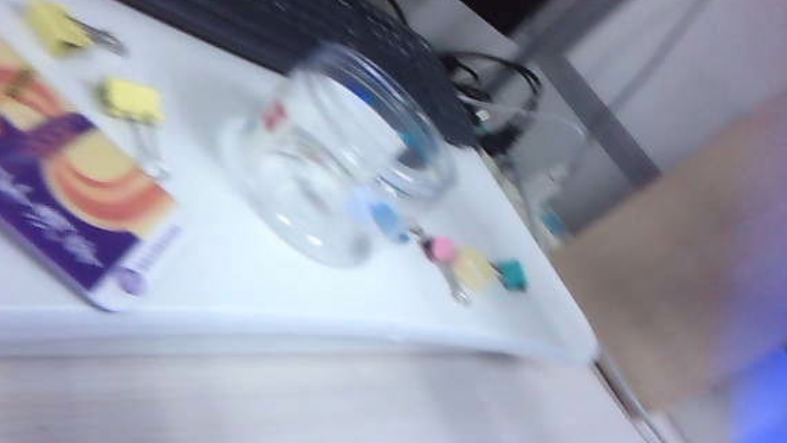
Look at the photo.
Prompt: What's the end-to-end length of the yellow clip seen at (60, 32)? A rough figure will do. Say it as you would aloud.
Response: Three centimetres

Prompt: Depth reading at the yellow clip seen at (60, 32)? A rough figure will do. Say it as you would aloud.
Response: Twenty-seven centimetres

